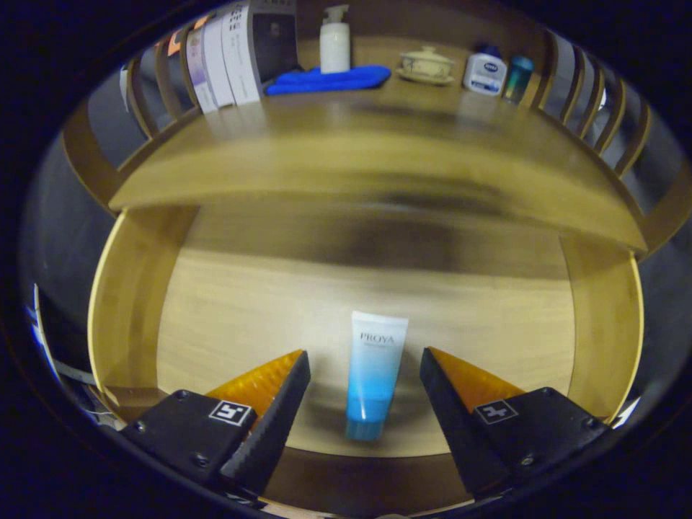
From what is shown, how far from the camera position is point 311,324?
0.18 m

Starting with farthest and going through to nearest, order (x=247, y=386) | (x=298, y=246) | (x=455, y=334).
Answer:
(x=298, y=246) → (x=455, y=334) → (x=247, y=386)

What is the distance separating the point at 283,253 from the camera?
213 mm

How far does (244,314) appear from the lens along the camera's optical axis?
7.49 inches

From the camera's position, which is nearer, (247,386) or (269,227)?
(247,386)

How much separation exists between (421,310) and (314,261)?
10.4 centimetres

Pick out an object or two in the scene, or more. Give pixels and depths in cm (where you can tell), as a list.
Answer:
- white pump bottle (335, 40)
- white jar (485, 70)
- wooden countertop (362, 155): 10.3 cm
- lidded ceramic cup (427, 65)
- folded blue cloth (326, 78)
- pulled-open wooden drawer (131, 309)

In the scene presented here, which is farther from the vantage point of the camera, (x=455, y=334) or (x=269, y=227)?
(x=269, y=227)

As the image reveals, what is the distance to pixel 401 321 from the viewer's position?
17.2 cm

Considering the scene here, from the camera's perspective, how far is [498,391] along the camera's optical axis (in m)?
0.07

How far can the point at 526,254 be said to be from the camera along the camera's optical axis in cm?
18.8

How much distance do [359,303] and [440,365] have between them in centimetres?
8.9

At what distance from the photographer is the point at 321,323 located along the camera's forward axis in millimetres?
181

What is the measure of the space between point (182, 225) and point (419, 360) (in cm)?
30.8

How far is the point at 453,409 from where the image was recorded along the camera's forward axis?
0.07 meters

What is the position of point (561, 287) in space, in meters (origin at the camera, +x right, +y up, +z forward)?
(0.230, -0.035, 0.165)

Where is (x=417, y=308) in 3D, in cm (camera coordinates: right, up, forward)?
(5.8, -4.6, 17.9)

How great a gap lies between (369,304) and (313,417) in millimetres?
120
